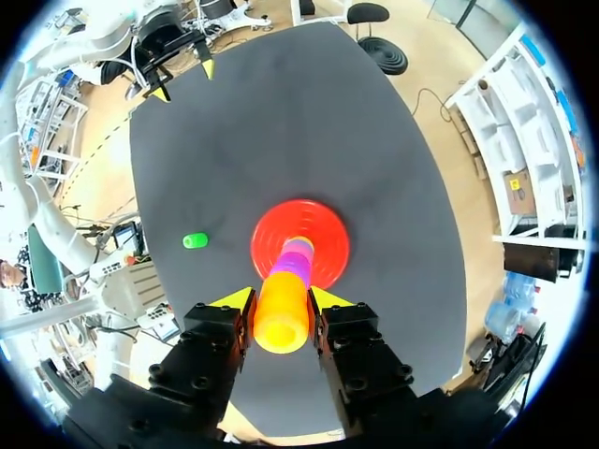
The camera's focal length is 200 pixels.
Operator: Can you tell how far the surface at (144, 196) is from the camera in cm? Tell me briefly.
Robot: I'd say 39.7 cm.
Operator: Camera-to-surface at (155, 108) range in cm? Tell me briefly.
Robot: I'd estimate 40.1 cm.
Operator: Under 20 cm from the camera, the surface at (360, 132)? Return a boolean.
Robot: False
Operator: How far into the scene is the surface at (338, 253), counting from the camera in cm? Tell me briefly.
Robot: Depth: 32.1 cm.
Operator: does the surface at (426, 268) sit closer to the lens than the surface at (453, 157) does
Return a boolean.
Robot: True
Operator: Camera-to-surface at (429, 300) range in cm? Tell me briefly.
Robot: It's about 31.1 cm away.
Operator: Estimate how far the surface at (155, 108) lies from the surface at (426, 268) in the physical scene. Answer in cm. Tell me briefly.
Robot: Somewhere around 77.5 cm.
